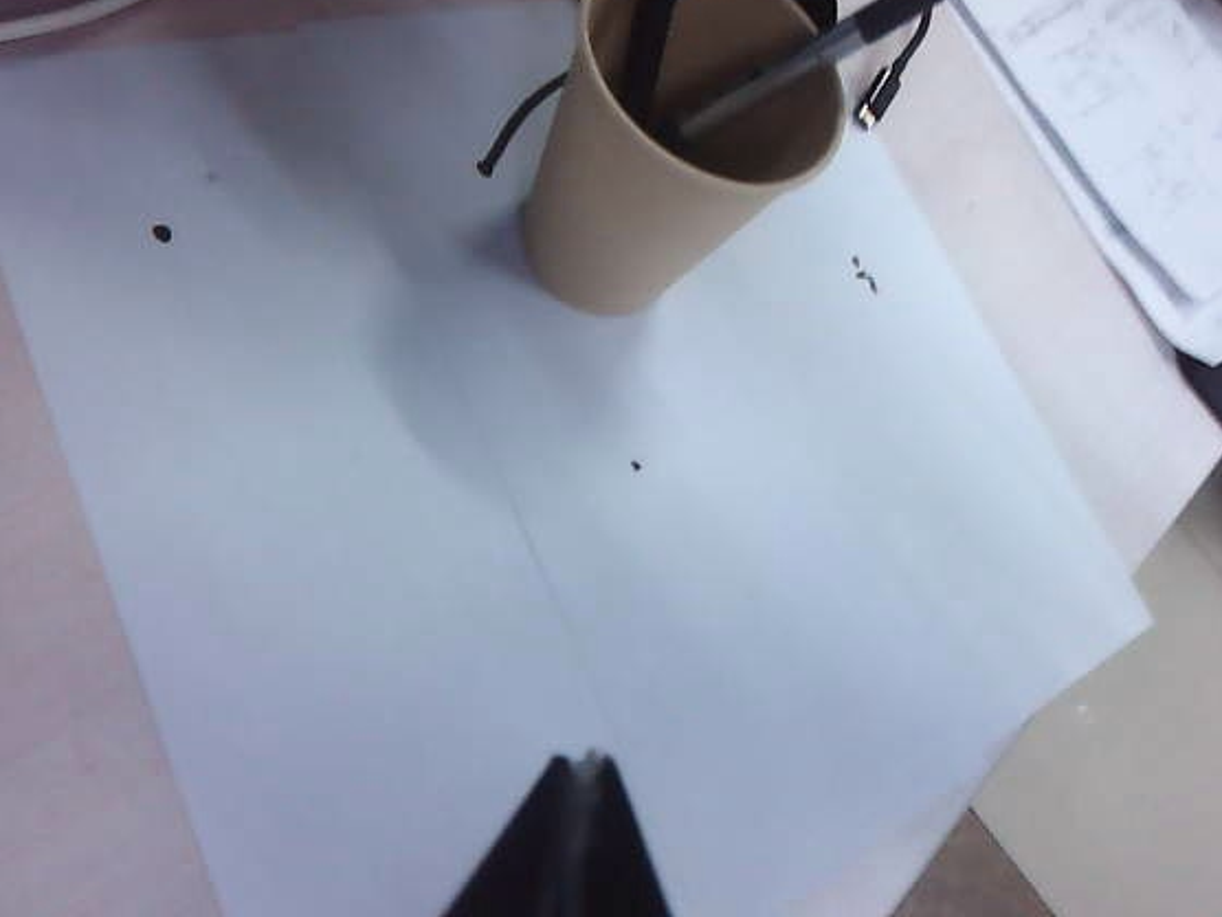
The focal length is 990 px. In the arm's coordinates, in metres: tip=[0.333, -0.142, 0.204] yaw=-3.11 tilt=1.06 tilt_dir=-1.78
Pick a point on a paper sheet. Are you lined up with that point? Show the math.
Paper sheet: pixel (405, 577)
Going straight down, the gripper lands at: (354, 877)
Error right in the image ≈ -0.001 m
Error up in the image ≈ 0.072 m
Image right, in the arm's axes = (cos(yaw), sin(yaw)) = (cos(-3.11), sin(-3.11)) = (-1.000, -0.032)
Image up, in the arm's axes = (-sin(yaw), cos(yaw)) = (0.032, -1.000)
Move = error right × image right + error up × image up = -0.001 × (-1.000, -0.032) + 0.072 × (0.032, -1.000) = (0.003, -0.072) m
Target = tip + move = (0.333, -0.142) + (0.003, -0.072) = (0.336, -0.214) m
Length of the move = √(0.003² + (-0.072)²) = 0.072 m
Lined up (within 0.02 m)? 0.072 ≥ 0.02, so no
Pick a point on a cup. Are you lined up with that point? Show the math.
Cup: pixel (625, 214)
Going straight down, the gripper lands at: (354, 877)
Error right in the image ≈ 0.033 m
Error up in the image ≈ 0.155 m
Image right, in the arm's axes = (cos(yaw), sin(yaw)) = (cos(-3.11), sin(-3.11)) = (-1.000, -0.032)
Image up, in the arm's axes = (-sin(yaw), cos(yaw)) = (0.032, -1.000)
Move = error right × image right + error up × image up = 0.033 × (-1.000, -0.032) + 0.155 × (0.032, -1.000) = (-0.028, -0.156) m
Target = tip + move = (0.333, -0.142) + (-0.028, -0.156) = (0.305, -0.298) m
Length of the move = √((-0.028)² + (-0.156)²) = 0.158 m
Lined up (within 0.02 m)? 0.158 ≥ 0.02, so no
